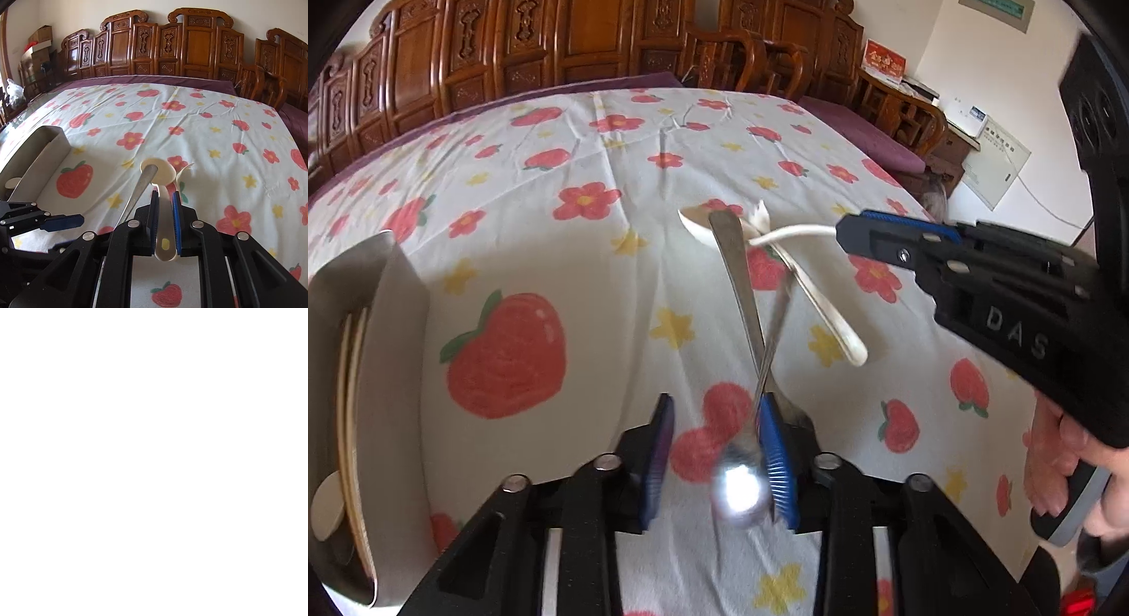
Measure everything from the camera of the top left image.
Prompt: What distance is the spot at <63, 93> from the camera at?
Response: Approximately 66.1 centimeters.

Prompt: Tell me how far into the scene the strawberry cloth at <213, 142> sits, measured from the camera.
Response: 27.9 centimeters or so.

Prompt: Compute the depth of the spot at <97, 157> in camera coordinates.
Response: Depth: 26.9 centimeters.

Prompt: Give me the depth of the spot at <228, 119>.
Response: 33.9 centimeters or so.

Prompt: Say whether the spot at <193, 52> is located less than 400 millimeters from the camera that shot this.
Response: no

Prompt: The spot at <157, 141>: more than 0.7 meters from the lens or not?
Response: no

